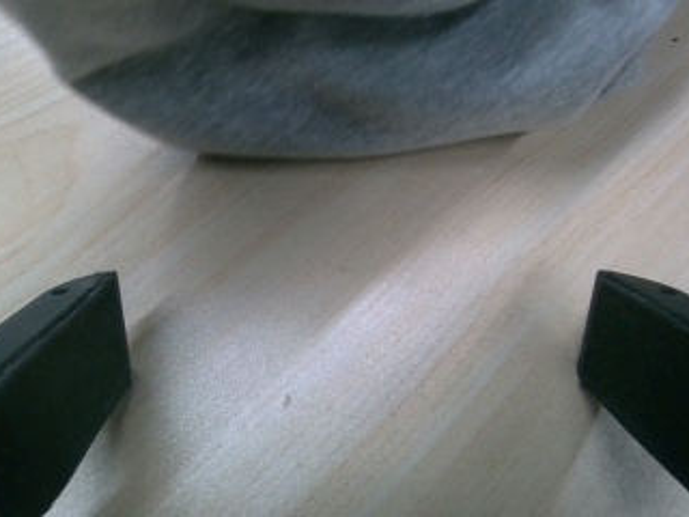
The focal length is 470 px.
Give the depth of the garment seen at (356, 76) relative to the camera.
4 in
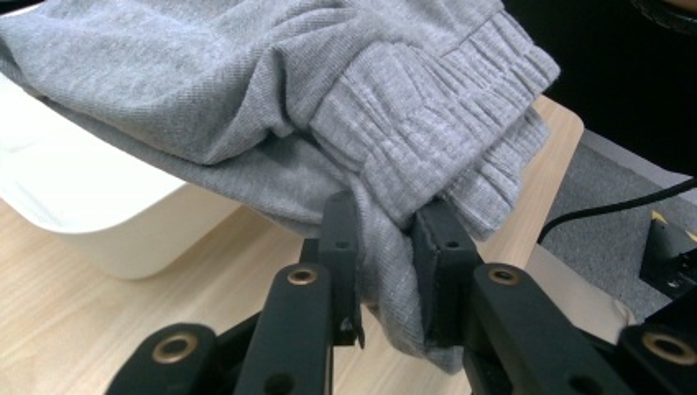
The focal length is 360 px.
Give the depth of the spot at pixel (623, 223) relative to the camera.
51 in
